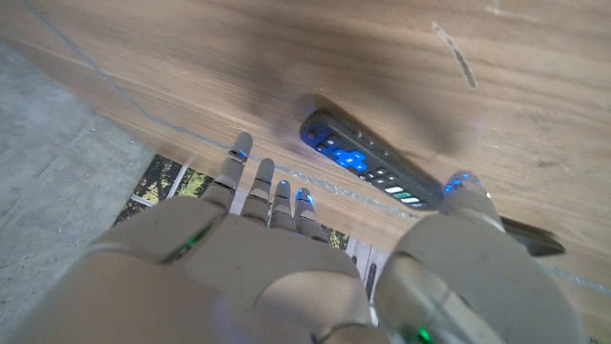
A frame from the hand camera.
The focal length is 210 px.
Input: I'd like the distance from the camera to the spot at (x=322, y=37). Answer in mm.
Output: 112
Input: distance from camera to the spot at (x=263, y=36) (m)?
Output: 0.127
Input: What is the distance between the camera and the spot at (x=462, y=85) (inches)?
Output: 4.1
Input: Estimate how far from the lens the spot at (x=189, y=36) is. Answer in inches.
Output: 6.1
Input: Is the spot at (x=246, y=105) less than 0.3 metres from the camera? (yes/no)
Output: Yes
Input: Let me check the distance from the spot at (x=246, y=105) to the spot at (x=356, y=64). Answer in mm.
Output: 122
